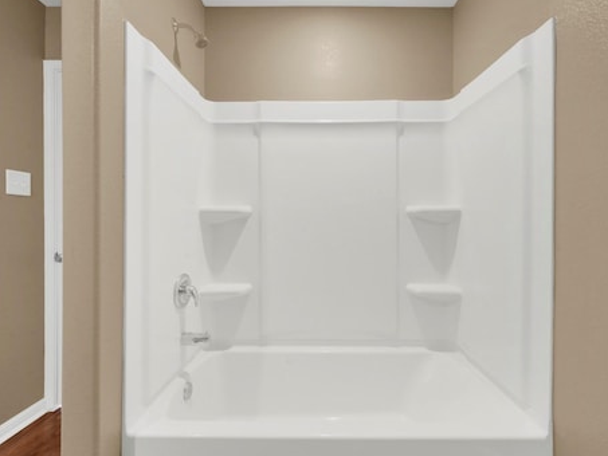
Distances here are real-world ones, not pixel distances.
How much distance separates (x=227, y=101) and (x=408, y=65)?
3.43 ft

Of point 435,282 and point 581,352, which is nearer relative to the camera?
point 581,352

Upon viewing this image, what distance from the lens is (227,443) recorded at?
126 centimetres

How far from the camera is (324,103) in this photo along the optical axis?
2256 mm

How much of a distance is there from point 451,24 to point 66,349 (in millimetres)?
2402

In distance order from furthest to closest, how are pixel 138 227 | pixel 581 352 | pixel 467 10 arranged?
pixel 467 10 > pixel 138 227 > pixel 581 352

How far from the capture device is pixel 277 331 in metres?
2.27

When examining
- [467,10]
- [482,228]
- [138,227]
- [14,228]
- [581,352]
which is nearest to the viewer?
[581,352]

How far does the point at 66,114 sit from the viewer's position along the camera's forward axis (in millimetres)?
1205

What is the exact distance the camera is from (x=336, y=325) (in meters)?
2.26

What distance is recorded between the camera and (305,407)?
2.15 meters

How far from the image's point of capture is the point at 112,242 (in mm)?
1275

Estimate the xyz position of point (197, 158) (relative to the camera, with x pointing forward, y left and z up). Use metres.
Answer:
(2.09, 0.51, 0.34)

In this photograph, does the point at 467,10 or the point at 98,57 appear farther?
the point at 467,10

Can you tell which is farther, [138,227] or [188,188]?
[188,188]

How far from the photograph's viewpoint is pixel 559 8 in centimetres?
126

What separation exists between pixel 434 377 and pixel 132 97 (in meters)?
1.76

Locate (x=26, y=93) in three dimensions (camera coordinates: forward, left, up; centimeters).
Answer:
(266, 168, 82)

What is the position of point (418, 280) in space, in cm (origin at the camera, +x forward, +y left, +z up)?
(224, -61, -28)

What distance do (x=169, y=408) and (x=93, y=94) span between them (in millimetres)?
1089

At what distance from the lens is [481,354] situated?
5.89 feet

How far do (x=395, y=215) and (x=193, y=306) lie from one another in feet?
3.64

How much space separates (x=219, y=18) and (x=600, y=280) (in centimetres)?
226
